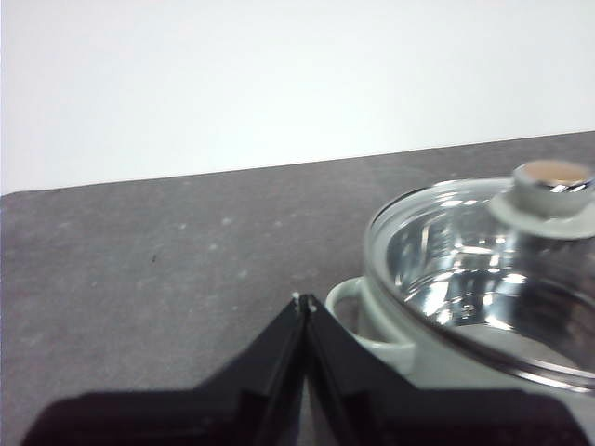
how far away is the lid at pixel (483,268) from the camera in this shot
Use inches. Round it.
Estimated at 16 inches.
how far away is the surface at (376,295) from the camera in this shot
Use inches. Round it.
Estimated at 11 inches.
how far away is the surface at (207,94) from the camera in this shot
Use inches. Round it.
Estimated at 30 inches.
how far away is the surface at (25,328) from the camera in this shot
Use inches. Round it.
Estimated at 18 inches.
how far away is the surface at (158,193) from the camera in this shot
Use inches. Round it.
Estimated at 29 inches.
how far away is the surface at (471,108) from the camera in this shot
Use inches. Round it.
Estimated at 34 inches.
